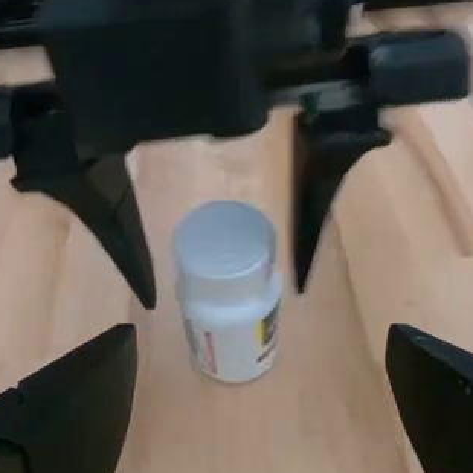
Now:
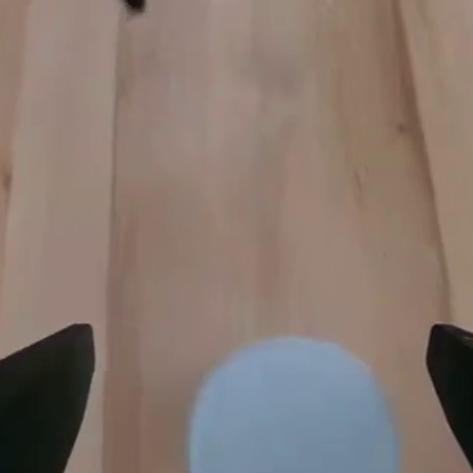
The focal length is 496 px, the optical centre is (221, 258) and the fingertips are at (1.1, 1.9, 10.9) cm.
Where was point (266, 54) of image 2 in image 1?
[229, 157]
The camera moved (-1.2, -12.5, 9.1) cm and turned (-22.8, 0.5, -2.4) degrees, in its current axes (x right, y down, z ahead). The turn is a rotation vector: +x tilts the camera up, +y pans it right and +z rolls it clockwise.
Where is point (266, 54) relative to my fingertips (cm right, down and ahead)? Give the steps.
In image 1: (229, 157)
Lens distortion: small
With the camera's turn undone = (229, 157) rotated by (22.8, -0.5, 2.4) degrees = (235, -80)
Disparity in y = -80 − 54 = -134 px
Pixels from centre = -80 − 258 = -338 px
Depth = (focal length × move down − pixels from centre × move ahead) ÷ disparity = (496 × (-12.5) − (-338) × 9.1) ÷ (-134) = (-6200 − (-3075.8)) ÷ (-134) = -3124.2 ÷ (-134) = 23.3 cm
Right of the camera = (x − centre x) × depth ÷ focal length = (266 − 221) × 23.3 ÷ 496 = 2.1 cm
Down from the camera = (y − centre y) × depth ÷ focal length = (54 − 258) × 23.3 ÷ 496 = -9.6 cm
Offset = (right, down, depth) − fingertips = (2.1, -9.6, 23.3) − (1.1, 1.9, 10.9) = (1.0, -11.5, 12.4) cm
Between the fingers? no
